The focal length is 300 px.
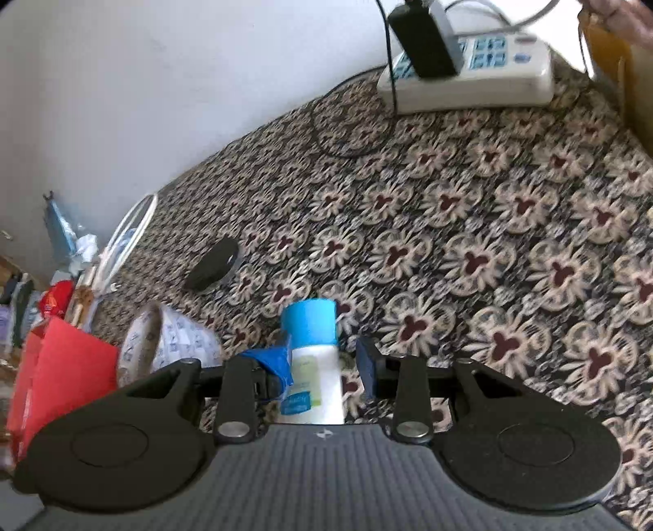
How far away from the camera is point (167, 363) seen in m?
0.176

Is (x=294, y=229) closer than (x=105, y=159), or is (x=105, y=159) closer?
(x=294, y=229)

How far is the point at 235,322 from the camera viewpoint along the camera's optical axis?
9.15 inches

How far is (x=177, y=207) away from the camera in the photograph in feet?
1.501

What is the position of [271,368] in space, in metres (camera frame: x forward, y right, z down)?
(0.098, -0.018, 0.034)

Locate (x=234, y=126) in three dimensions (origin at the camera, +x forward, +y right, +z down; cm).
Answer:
(44.9, -15.1, -22.8)

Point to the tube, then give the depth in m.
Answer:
(316, 368), 0.151 m

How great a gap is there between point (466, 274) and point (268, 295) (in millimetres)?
140

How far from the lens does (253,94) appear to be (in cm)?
39.6

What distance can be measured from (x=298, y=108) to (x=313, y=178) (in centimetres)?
18.7

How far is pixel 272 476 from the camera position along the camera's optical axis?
0.042 metres

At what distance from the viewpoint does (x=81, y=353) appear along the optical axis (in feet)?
0.606

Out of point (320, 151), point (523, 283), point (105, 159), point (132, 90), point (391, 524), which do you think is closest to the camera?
point (391, 524)

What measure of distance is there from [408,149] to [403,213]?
67mm

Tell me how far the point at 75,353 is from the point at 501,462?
27.9cm

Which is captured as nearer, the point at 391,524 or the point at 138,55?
the point at 391,524

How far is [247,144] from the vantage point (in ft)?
1.371

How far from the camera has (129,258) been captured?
1.598ft
